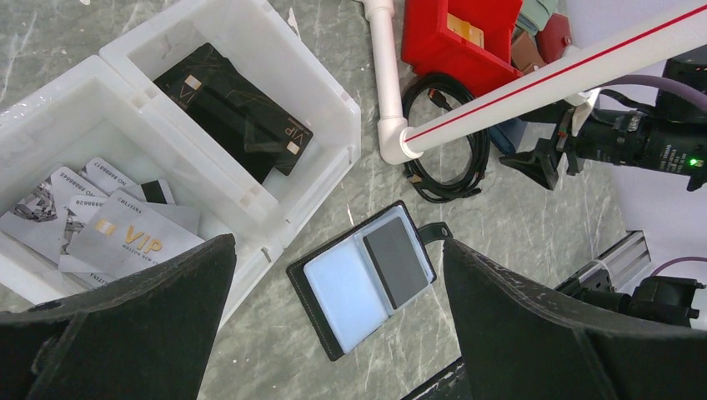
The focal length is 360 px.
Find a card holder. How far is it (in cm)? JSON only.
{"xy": [337, 253], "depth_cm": 35.5}
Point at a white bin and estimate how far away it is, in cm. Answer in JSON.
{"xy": [99, 114], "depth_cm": 25.6}
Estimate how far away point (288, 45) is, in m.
0.281
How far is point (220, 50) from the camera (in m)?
0.322
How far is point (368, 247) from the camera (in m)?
0.371
